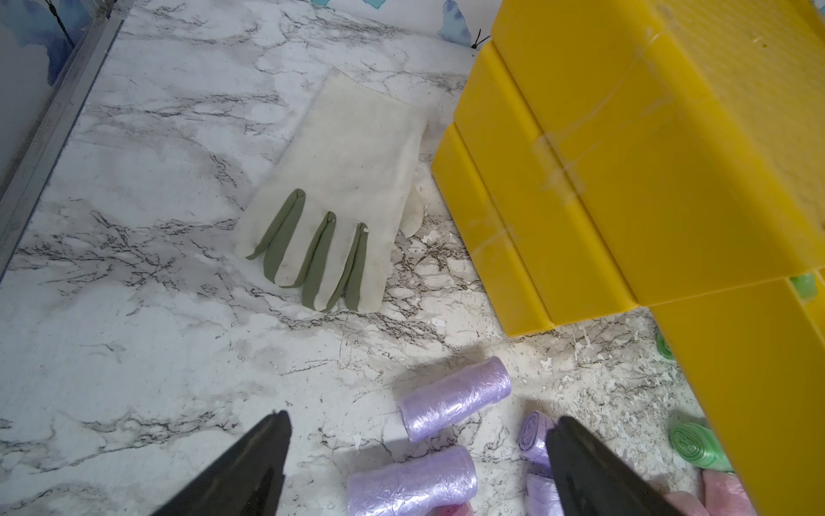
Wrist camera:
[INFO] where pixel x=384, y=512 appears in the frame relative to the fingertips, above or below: Below.
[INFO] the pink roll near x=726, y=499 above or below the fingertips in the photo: Below.
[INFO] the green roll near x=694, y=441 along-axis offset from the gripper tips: 12 centimetres.
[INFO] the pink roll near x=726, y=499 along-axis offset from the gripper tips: 9 centimetres.
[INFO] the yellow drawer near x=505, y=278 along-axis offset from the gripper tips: 17 centimetres.
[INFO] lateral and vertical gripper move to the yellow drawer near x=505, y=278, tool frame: 8 centimetres to the right / 5 centimetres down.
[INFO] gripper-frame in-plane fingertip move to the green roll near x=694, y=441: 28 centimetres to the right / 19 centimetres down.
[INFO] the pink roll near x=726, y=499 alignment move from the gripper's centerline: 30 centimetres to the right / 23 centimetres down.
